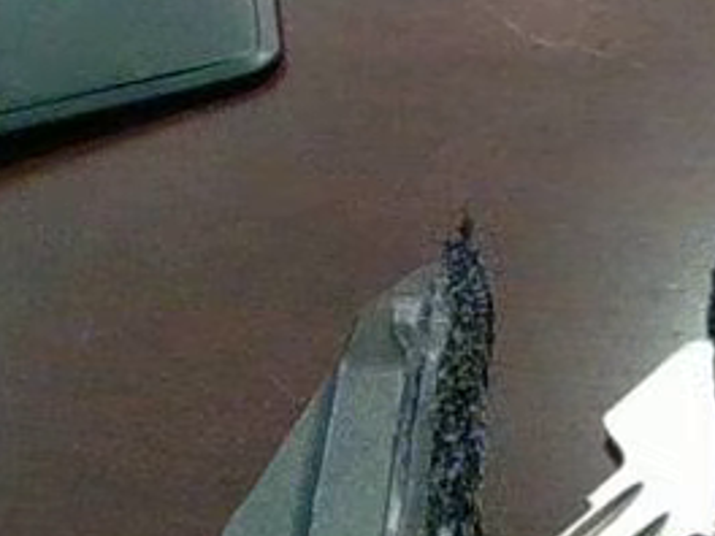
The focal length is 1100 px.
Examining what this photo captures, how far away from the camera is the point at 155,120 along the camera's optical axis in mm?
215

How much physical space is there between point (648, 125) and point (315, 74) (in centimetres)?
6.8

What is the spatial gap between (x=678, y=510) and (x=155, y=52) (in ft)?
0.462

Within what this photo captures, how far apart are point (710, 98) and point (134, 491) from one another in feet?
0.349

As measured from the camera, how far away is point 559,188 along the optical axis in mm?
170

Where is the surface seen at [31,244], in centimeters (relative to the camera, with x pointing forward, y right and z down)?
(20.0, -5.6, -0.4)

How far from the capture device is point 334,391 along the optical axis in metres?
0.087

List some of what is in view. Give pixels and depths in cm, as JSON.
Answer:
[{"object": "key", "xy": [635, 504], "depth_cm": 12.9}, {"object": "black wallet", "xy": [4, 44], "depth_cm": 23.5}]

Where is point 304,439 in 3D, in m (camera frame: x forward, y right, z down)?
(0.083, -0.004, 0.013)

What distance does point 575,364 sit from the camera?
147 millimetres

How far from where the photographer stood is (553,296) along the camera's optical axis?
0.156m

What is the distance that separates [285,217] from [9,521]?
6.1 centimetres

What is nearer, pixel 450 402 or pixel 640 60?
pixel 450 402

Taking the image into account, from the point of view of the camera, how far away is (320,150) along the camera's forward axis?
0.194 meters

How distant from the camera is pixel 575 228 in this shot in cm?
16.3

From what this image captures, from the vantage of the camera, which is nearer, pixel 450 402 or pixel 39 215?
pixel 450 402

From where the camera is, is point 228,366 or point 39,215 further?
point 39,215

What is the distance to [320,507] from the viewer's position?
0.255 feet
